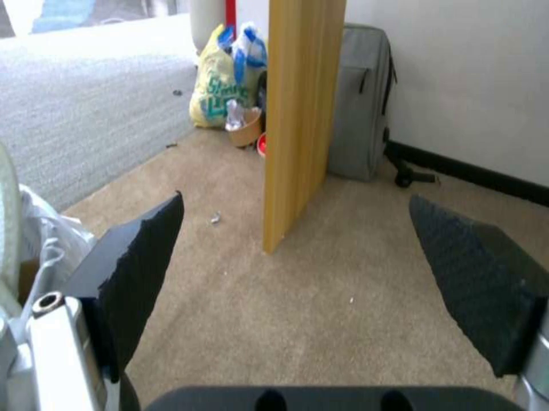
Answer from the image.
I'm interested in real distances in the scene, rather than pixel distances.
Please compute the straight-line distance between the spot at (460, 126) and the spot at (292, 301). 806 millimeters
Would you say the spot at (400, 163) sits under 500 millimeters away from the camera? Return a boolean. False
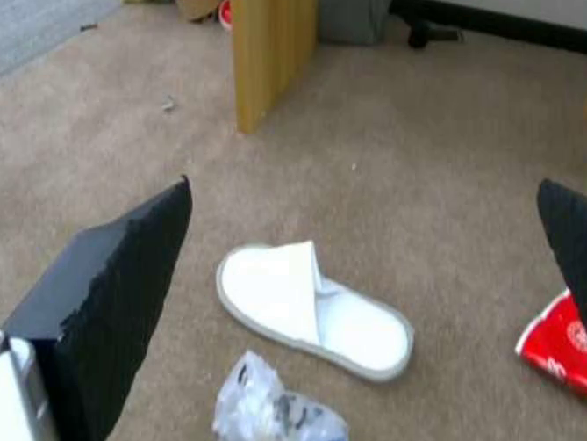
Please compute the straight-line distance between the spot at (541, 0) and the spot at (197, 159). 974 millimeters
Would you say the spot at (197, 159) sits under 1000 millimeters away from the camera? Return a boolean. True
